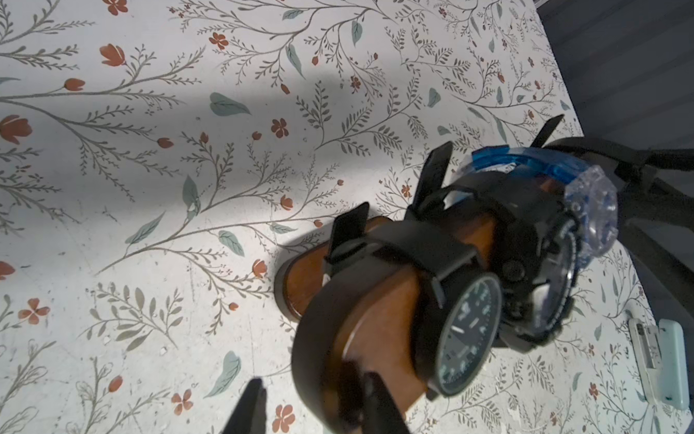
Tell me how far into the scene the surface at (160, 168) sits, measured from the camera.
The depth is 217mm.
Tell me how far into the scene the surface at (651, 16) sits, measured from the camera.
The depth is 617mm.
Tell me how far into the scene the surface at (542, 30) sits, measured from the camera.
The depth is 667mm.
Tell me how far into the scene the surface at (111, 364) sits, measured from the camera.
The depth is 182mm.
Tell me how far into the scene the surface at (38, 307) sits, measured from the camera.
The depth is 167mm.
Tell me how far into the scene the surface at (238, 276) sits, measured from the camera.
The depth is 235mm.
